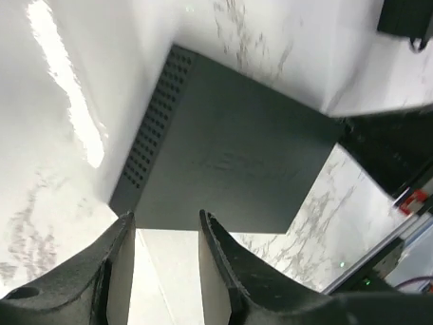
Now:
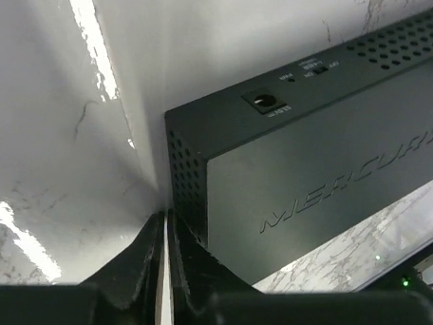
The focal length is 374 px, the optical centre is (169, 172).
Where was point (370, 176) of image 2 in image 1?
[268, 162]
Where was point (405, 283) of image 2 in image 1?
[368, 283]
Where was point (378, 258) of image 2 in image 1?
[332, 257]
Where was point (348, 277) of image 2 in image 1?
[310, 276]
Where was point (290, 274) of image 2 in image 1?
hidden
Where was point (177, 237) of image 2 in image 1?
on the gripper
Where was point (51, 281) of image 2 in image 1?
[60, 246]
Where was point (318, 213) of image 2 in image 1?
[236, 189]
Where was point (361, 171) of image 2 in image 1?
[257, 157]
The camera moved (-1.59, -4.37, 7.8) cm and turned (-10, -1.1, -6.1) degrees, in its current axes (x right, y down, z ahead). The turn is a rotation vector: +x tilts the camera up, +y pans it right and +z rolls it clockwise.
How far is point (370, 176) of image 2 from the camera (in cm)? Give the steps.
In image 1: (268, 162)
Lens distortion: small
Without the rotation = (268, 162) rotated by (10, 1.1, 6.1) degrees = (282, 107)
Shift in x = 282 − 370 = -88 px
Pixels from centre = 282 − 169 = 113 px
Depth = (focal length × move right − pixels from centre × move ahead) ÷ shift = (374 × (-1.59) − 113 × 7.8) ÷ (-88) = (-594.66 − 881.4) ÷ (-88) = -1476.06 ÷ (-88) = 16.8 cm
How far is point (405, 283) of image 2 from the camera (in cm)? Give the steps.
In image 1: (368, 283)
Lens distortion: too large to triangulate
Depth by eye ≈ 45.2 cm
